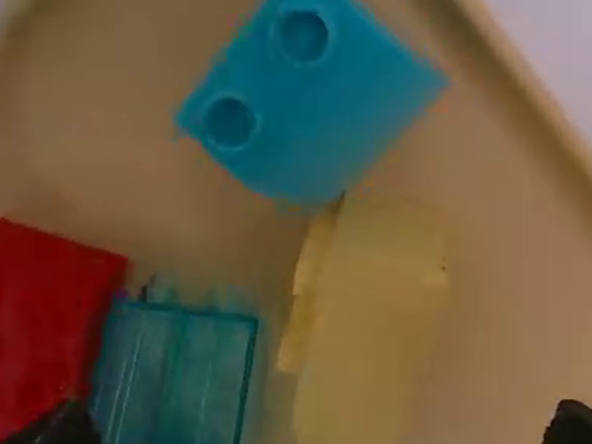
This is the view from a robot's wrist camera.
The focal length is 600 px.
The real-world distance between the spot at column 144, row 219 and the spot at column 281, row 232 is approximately 3 cm.
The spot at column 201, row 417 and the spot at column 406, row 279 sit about 6 cm from each other.
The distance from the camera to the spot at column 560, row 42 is 11 cm.
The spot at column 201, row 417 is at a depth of 13 cm.
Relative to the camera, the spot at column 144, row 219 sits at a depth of 13 cm.
